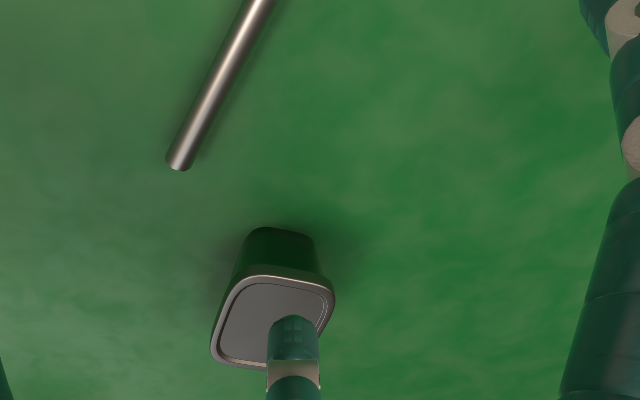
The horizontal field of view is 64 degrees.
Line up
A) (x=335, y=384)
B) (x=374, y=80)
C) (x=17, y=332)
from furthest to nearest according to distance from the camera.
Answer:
(x=335, y=384), (x=17, y=332), (x=374, y=80)

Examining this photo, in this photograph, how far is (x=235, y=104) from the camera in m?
0.284

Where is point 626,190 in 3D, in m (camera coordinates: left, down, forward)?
(-0.042, -0.001, 0.070)

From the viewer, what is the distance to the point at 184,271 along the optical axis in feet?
1.219

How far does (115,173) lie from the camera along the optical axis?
12.24 inches

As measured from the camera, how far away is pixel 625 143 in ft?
0.238

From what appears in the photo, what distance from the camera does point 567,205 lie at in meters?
0.349

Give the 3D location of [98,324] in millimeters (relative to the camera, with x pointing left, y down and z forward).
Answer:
(175, 98, 407)

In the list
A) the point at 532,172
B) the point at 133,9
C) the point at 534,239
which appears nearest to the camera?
the point at 133,9

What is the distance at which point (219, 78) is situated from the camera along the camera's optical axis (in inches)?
10.10

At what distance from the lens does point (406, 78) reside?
0.280 m

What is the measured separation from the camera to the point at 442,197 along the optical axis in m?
0.338

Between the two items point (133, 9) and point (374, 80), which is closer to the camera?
point (133, 9)

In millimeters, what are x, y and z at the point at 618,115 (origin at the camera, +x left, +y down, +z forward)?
(-49, -14, 84)

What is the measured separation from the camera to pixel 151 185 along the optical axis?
318 mm

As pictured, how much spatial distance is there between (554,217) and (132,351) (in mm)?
349

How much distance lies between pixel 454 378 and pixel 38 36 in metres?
0.437

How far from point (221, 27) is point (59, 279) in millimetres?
230

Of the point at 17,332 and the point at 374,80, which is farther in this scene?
the point at 17,332

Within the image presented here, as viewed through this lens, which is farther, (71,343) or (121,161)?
(71,343)

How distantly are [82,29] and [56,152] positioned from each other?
81mm

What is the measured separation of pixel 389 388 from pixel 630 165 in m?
0.466

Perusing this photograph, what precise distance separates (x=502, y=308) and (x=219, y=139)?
0.271m
